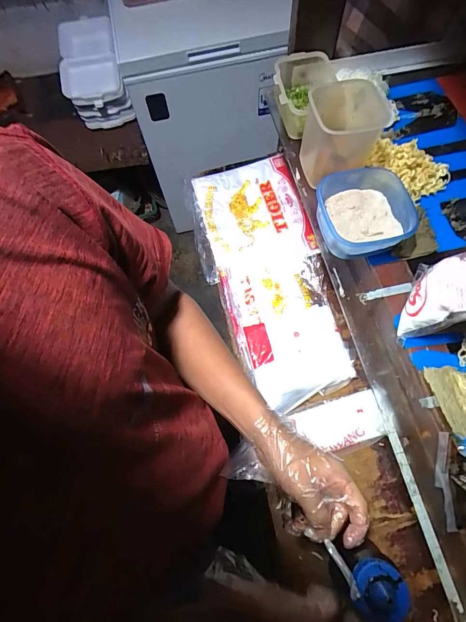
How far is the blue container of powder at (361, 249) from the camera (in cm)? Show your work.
Edges: (316, 213), (418, 213)
True span ≈ 14.5 cm
Span in the image = 418 − 316 = 102 px
Focal length ≈ 340 px
Depth = focal length × true span / span in the image = 340 × 14.5 / 102 = 48.3 cm
